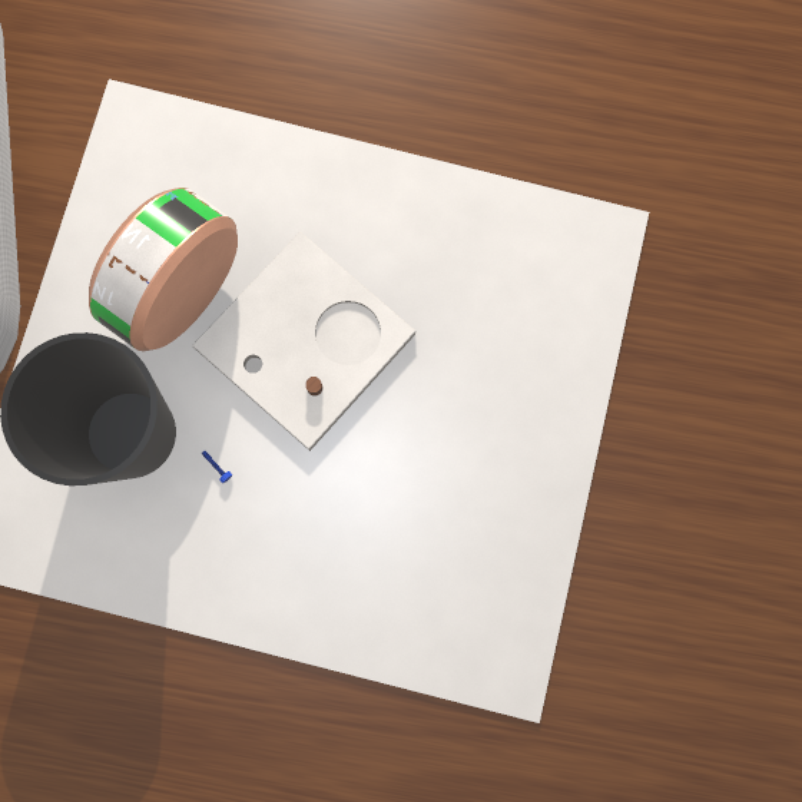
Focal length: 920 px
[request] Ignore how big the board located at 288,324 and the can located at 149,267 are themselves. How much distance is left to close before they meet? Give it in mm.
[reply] 8
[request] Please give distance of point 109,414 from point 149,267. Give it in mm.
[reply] 107
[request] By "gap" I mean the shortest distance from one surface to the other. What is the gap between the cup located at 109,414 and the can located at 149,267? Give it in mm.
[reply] 10
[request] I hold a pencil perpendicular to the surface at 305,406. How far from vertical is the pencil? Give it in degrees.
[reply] 0
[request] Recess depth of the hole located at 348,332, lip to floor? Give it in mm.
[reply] 3
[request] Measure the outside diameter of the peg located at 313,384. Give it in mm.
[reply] 9
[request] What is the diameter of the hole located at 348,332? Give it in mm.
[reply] 37
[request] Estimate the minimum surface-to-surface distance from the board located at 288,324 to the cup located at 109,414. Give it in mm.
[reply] 32
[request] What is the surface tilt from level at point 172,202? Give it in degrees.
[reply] 38
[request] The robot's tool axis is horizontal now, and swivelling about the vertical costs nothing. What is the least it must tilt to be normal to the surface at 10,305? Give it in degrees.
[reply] 0
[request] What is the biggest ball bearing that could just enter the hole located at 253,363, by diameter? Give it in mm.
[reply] 11
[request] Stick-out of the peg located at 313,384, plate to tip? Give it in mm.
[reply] 11
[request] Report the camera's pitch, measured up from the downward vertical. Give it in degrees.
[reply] 10
